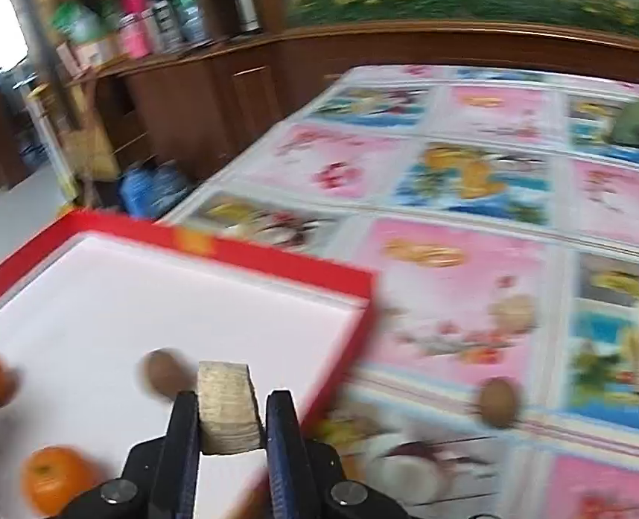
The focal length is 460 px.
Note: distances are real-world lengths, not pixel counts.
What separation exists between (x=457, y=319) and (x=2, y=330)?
0.978 ft

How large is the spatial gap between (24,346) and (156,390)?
123 mm

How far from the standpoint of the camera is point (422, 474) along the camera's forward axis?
0.568 ft

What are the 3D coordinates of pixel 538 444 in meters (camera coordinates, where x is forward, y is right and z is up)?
(0.174, 0.100, -0.077)

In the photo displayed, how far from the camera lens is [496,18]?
43.41 inches

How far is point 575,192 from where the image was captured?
330 millimetres

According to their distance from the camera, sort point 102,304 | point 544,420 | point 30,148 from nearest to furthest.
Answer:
1. point 544,420
2. point 102,304
3. point 30,148

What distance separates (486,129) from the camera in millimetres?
448

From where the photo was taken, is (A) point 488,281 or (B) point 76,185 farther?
(B) point 76,185

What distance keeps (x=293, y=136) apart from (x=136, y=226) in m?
0.217

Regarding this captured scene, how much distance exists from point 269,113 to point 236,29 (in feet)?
1.160

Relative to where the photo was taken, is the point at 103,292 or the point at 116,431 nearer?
the point at 116,431

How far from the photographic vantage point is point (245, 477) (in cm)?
17.7

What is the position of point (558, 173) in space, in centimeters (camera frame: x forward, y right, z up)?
(35.7, 21.1, 7.6)

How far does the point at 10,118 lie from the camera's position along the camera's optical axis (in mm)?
3022

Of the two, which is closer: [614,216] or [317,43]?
[614,216]

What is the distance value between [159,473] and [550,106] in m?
0.533

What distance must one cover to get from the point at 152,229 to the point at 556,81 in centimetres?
50.0

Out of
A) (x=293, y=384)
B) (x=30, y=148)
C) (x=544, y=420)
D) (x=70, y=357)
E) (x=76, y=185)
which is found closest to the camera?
(x=544, y=420)

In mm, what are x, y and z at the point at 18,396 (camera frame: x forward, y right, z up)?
(214, -171, -79)

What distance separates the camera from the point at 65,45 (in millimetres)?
1623

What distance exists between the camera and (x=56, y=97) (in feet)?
6.152

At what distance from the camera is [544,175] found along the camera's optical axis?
1.170ft
